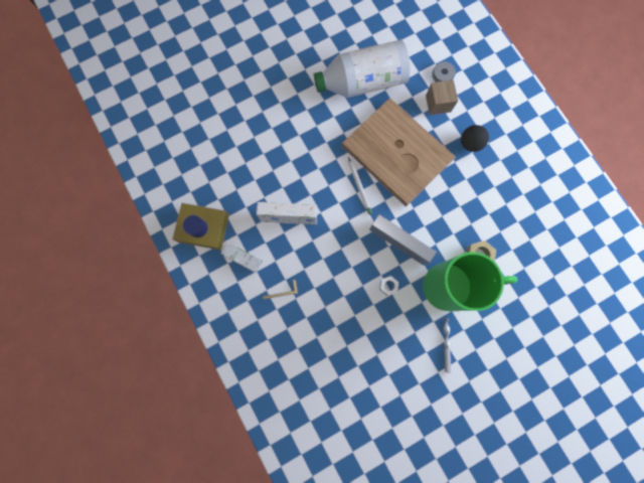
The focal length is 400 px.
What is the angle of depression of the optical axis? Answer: 80 deg.
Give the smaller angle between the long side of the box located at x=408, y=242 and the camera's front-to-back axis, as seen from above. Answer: 55 deg.
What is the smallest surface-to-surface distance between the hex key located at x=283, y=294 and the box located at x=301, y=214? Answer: 9.0 cm.
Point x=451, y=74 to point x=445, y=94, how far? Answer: 5.9 cm.
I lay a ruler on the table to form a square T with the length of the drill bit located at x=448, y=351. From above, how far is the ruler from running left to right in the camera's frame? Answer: 2 deg.
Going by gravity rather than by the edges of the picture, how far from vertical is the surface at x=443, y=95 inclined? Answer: 90 deg.
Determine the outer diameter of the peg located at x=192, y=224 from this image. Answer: 2.9 cm.
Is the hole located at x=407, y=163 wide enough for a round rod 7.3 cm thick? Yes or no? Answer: No.
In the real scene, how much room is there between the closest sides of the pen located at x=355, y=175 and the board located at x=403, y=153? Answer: 0.6 cm.
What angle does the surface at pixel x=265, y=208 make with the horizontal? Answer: 0 deg.
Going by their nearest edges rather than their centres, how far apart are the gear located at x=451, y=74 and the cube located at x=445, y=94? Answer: 1.3 cm.
